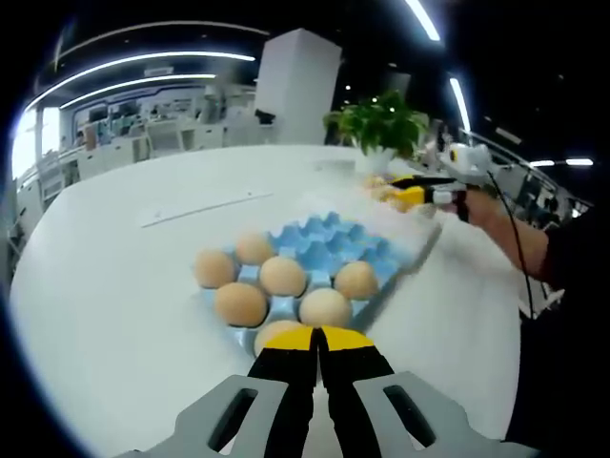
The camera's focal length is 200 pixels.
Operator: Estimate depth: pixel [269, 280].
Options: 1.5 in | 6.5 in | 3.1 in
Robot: 6.5 in
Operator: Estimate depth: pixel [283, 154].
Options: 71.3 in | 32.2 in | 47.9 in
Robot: 32.2 in
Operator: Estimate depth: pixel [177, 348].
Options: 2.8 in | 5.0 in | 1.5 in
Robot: 5.0 in
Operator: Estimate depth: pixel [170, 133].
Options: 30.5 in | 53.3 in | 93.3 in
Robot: 53.3 in
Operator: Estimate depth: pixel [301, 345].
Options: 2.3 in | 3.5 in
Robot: 3.5 in
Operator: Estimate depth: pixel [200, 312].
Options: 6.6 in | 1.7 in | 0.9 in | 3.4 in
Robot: 6.6 in
